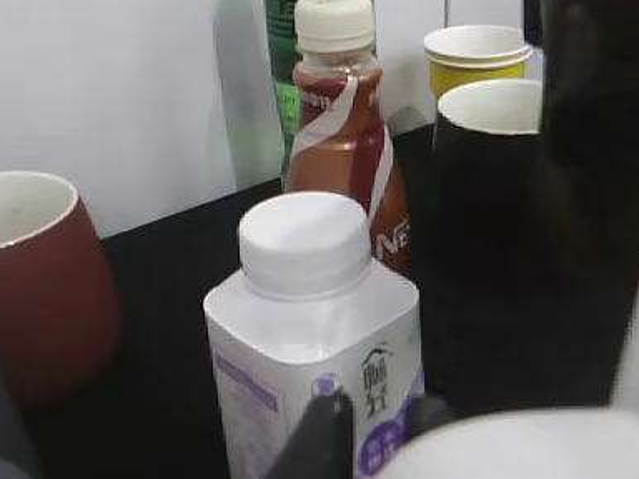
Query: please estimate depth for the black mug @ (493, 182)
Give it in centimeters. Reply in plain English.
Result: About 39.7 centimetres from the camera.
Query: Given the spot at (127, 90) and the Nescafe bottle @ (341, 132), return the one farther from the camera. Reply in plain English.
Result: It's the spot at (127, 90).
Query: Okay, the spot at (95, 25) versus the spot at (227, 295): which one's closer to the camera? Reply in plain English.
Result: It looks like the spot at (227, 295) is nearer.
